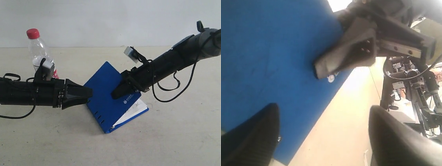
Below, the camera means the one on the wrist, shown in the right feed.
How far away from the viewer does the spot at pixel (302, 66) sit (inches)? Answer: approx. 7 in
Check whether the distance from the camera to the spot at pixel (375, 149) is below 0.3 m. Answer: yep
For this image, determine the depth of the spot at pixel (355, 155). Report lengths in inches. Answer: approx. 16 in
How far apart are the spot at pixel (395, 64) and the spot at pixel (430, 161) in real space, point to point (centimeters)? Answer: approx. 172 cm
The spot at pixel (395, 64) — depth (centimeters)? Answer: approx. 169 cm
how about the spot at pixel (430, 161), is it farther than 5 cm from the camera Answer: yep
